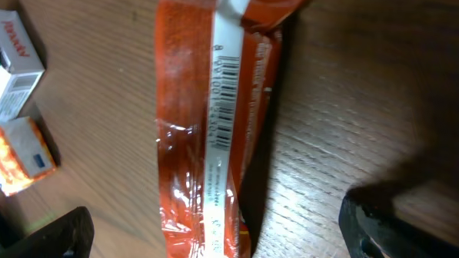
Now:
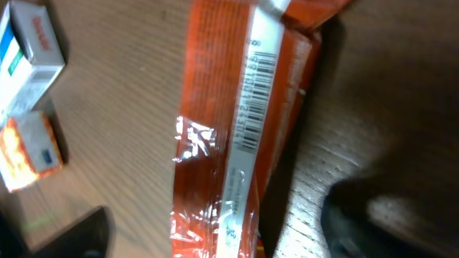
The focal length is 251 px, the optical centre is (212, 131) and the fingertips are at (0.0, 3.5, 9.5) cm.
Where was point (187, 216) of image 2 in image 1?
[175, 209]
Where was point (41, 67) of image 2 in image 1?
[21, 75]
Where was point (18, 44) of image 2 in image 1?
out of view
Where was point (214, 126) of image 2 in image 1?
[189, 126]
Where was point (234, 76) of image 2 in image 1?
[203, 80]
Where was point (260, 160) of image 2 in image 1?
[233, 156]
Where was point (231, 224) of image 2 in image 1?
[215, 215]
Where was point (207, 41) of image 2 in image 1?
[173, 48]
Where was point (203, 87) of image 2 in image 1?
[175, 92]
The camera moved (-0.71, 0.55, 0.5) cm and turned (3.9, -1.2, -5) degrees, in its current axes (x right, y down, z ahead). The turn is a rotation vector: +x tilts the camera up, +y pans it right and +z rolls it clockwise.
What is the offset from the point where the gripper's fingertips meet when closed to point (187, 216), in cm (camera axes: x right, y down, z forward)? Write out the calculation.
In image 1: (175, 209)
Lens distortion: small
Without the rotation = (175, 209) rotated by (-3.9, 1.2, 5) degrees = (172, 224)
Shift in x = 172 - 187 = -15 px
Pixels from centre = 172 - 212 = -40 px
Depth = (focal length · move right - pixels from centre · move ahead) / shift = (251 · (-0.71) - (-40) · 0.5) / (-15) = (-178.21 - (-20)) / (-15) = -158.21 / (-15) = 10.5 cm
Right of the camera = (x - centre x) · depth / focal length = (187 - 212) · 10.5 / 251 = -1.0 cm
Down from the camera = (y - centre y) · depth / focal length = (216 - 131) · 10.5 / 251 = 3.6 cm
Offset = (right, down, depth) - fingertips = (-1.0, 3.6, 10.5) - (0.0, 3.5, 9.5) = (-1.0, 0.1, 1.0) cm
Between the fingers? maybe
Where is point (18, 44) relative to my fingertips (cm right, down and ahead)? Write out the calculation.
In image 1: out of view, so can't triangulate
Depth ≈ 16.9 cm
Right of the camera ≈ -13.2 cm
Down from the camera ≈ -6.0 cm
Offset = (right, down, depth) - fingertips = (-13.2, -6.0, 16.9) - (0.0, 3.5, 9.5) = (-13.2, -9.5, 7.4) cm
Between the fingers? no
